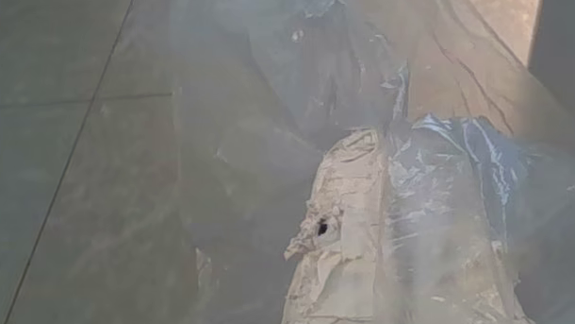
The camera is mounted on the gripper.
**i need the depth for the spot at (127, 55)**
139.0 cm

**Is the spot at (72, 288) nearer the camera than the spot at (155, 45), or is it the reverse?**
the spot at (72, 288)

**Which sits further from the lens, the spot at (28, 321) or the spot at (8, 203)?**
the spot at (8, 203)

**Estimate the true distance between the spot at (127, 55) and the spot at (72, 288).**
61.0 cm

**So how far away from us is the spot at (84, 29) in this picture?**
148.9 cm

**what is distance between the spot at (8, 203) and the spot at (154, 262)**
31.8 cm

